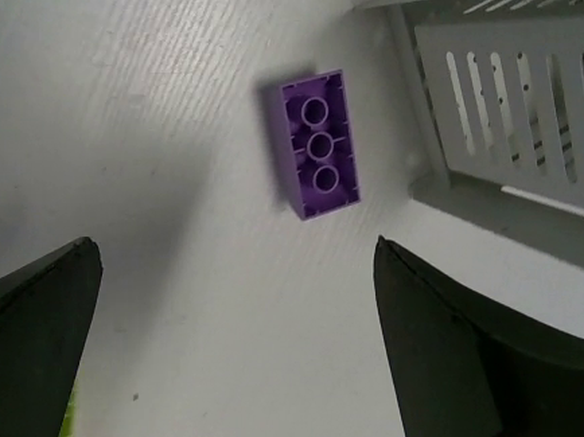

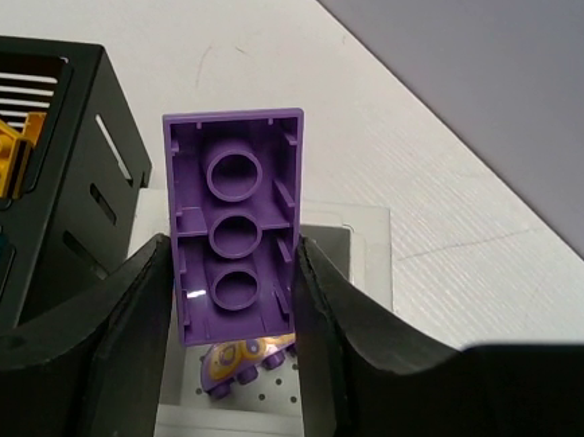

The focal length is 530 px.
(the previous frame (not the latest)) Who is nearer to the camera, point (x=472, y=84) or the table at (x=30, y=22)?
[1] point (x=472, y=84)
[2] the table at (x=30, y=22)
2
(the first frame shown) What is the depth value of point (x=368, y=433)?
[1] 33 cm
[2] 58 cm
1
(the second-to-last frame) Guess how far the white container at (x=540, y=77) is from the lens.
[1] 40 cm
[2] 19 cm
2
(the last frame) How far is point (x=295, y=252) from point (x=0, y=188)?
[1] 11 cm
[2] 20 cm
2
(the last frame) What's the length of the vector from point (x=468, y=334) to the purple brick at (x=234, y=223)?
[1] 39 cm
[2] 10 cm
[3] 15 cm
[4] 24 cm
4
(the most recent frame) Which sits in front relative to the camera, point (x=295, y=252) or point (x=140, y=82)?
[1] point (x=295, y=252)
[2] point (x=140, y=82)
1
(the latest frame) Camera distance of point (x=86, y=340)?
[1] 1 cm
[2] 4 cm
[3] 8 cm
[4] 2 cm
3
